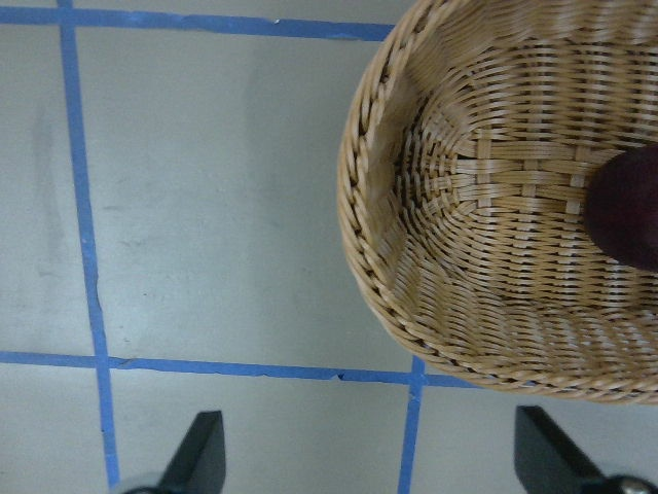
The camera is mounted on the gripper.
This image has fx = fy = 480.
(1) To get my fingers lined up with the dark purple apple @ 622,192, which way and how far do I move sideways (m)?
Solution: Should be 0.147 meters to the right.
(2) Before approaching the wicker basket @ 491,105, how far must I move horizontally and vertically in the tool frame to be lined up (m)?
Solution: Move the gripper 0.086 meters to the right and 0.133 meters up.
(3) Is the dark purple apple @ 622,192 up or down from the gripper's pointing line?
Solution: You'd move up.
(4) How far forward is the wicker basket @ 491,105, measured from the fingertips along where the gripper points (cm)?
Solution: It's 14.3 centimeters.
